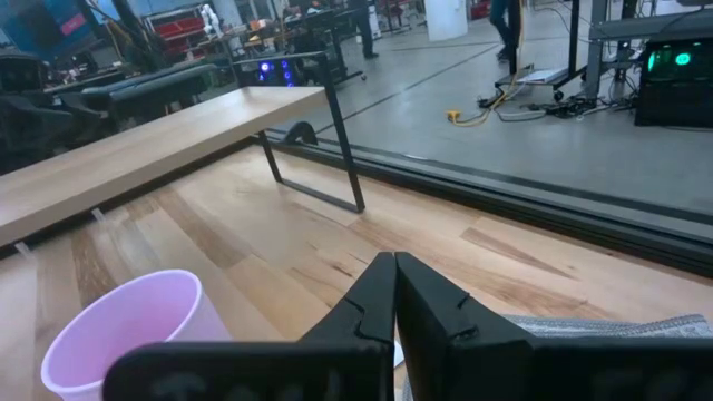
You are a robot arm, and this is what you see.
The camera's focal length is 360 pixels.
Operator: The surface at x=241, y=179: less than 30 centimetres from camera?
Robot: no
Operator: The lilac mug at pixel x=123, y=328: less than 20 centimetres from camera?
Robot: no
Operator: The surface at x=606, y=104: less than 400 centimetres from camera?
Robot: yes
